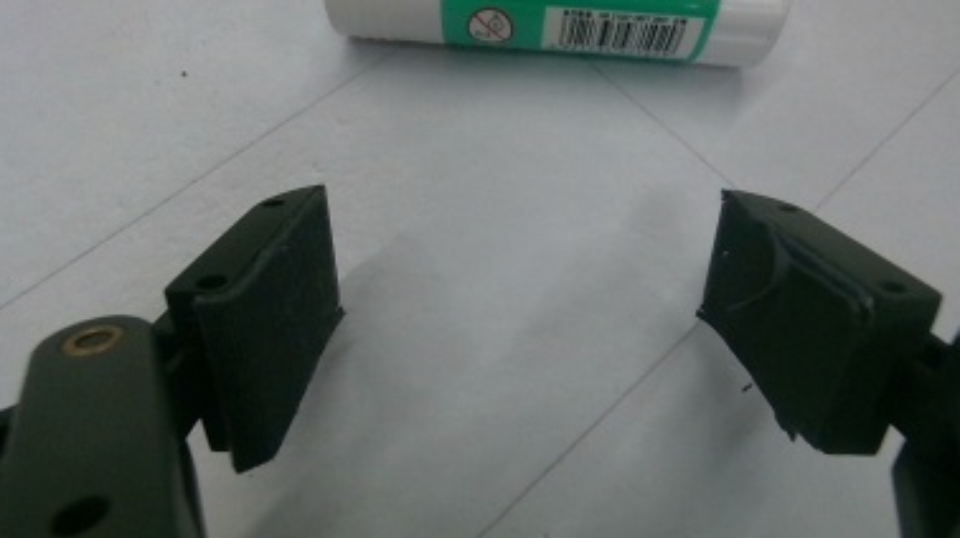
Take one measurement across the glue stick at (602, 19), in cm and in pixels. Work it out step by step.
Physical span ≈ 9.6 cm
Endpoints: (331, 19), (783, 19)
Apparent span = 783 - 331 = 452 px
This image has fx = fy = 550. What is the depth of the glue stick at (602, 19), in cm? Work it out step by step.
Depth = focal length × physical span / apparent span = 550 × 9.6 / 452 = 11.7 cm
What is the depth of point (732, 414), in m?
0.104
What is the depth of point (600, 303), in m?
0.111
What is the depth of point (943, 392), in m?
0.065
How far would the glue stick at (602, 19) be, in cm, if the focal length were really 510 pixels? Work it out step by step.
Depth = focal length × physical span / apparent span = 510 × 9.6 / 452 = 10.8 cm
